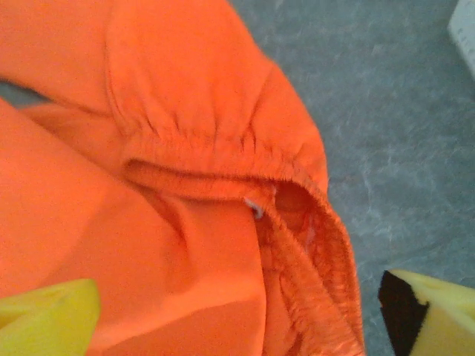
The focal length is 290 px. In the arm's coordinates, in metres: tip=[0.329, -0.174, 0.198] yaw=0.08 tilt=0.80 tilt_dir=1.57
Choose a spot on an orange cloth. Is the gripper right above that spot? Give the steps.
Orange cloth: pixel (171, 126)
Going straight down, the gripper lands at: (226, 284)
Gap right in the picture ≈ -0.052 m
Gap up in the picture ≈ 0.144 m
Picture right, in the arm's axes = (cos(yaw), sin(yaw)) = (cos(0.08), sin(0.08)) = (0.997, 0.080)
Picture up, in the arm's axes = (-sin(yaw), cos(yaw)) = (-0.080, 0.997)
Move = gap right × picture right + gap up × picture up = -0.052 × (0.997, 0.080) + 0.144 × (-0.080, 0.997) = (-0.063, 0.139) m
Target = tip + move = (0.329, -0.174) + (-0.063, 0.139) = (0.266, -0.035) m
Length of the move = √((-0.063)² + 0.139²) = 0.153 m
Lined up (within 0.02 m)? 0.153 ≥ 0.02, so no
